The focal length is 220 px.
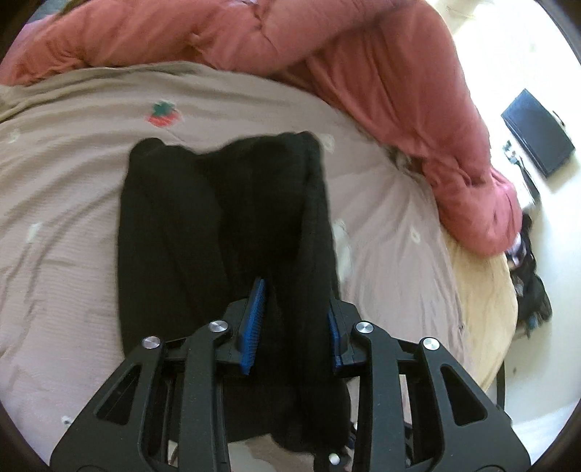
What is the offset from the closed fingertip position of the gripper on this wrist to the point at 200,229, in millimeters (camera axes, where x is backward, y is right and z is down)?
(-29, -68, -36)

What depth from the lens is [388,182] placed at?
1.382 ft

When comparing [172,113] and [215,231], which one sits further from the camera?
[172,113]

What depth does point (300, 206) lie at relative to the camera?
0.132 m

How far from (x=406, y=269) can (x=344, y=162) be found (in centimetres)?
21.3

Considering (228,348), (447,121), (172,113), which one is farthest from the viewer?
(447,121)

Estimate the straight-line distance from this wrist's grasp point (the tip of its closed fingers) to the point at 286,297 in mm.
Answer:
14

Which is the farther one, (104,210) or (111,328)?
(104,210)

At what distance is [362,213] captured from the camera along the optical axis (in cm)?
33.7

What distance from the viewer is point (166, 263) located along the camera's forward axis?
16.0cm

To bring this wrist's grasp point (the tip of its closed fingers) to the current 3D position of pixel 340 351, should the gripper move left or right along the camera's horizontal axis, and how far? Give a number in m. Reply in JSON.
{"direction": "right", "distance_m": 0.018}

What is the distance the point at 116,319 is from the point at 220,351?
0.490 ft

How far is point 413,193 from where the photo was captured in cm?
45.8

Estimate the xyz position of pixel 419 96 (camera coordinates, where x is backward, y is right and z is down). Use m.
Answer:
(-0.306, 0.238, -0.250)

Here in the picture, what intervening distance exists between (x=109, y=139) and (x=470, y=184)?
70.5cm

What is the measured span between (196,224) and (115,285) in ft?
0.337

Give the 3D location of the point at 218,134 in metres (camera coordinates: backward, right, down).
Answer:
(-0.283, -0.100, -0.136)

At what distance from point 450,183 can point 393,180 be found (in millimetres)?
153

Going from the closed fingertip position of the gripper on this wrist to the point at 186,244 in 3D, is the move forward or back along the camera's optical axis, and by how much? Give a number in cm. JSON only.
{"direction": "forward", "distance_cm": 2.9}

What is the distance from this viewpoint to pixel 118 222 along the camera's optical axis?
174 mm

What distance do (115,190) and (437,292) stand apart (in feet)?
1.647

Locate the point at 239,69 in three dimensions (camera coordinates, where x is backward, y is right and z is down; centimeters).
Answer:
(-31.9, -9.0, -29.1)

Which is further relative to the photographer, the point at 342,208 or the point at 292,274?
the point at 342,208

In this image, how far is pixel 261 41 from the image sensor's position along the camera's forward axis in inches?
10.73

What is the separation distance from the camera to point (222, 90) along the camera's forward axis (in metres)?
0.320

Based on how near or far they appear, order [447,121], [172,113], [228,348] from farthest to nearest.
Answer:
[447,121] → [172,113] → [228,348]

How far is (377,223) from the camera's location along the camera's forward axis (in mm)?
342
